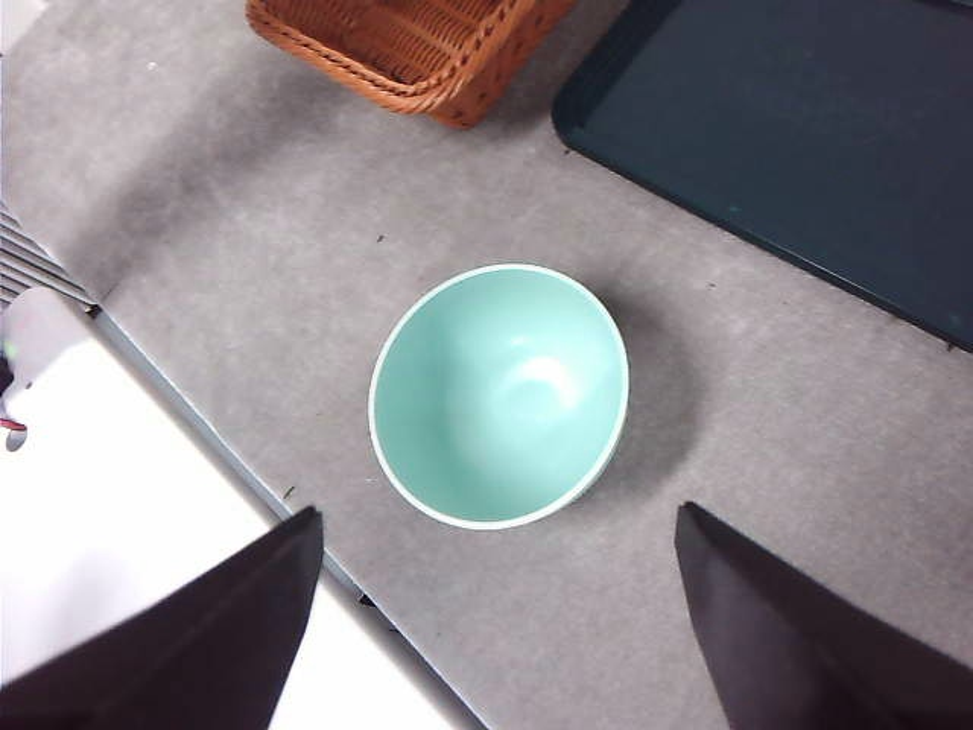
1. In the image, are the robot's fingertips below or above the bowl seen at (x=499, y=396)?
The robot's fingertips appear below the bowl seen at (x=499, y=396) in the image.
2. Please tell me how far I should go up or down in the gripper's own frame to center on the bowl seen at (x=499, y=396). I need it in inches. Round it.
Move the gripper 3 inches down.
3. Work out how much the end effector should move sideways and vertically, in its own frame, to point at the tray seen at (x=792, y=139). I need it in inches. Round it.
Move 6 inches right and 2 inches up.
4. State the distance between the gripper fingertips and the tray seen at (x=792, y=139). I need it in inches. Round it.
12 inches from the fingertips.
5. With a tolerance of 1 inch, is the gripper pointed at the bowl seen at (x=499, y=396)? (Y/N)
N.
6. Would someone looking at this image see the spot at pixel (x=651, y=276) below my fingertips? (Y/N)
N.
